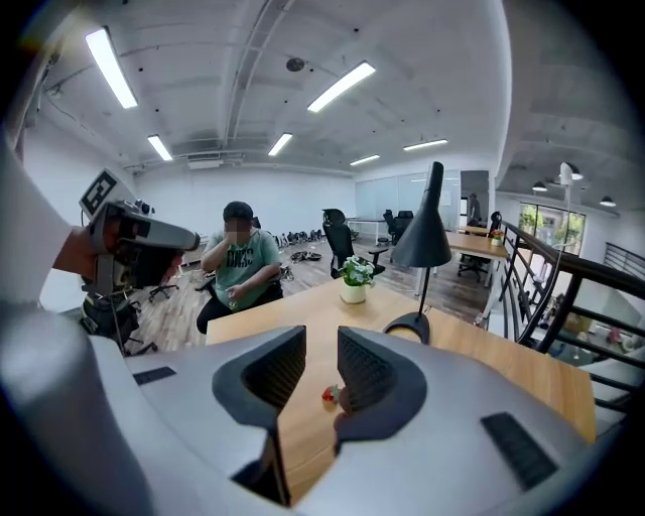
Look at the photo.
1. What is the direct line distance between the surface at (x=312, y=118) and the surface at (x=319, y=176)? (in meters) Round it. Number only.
2.6
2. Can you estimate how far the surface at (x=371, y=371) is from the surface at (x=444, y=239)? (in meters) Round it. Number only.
0.3
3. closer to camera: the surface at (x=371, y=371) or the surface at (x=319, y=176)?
surface at (x=371, y=371)
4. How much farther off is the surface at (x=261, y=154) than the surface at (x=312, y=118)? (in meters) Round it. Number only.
1.1
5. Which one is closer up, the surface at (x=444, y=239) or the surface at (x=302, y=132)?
surface at (x=444, y=239)
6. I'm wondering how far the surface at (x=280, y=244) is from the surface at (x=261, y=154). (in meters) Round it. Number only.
3.1
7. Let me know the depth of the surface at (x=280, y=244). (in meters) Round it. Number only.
5.2
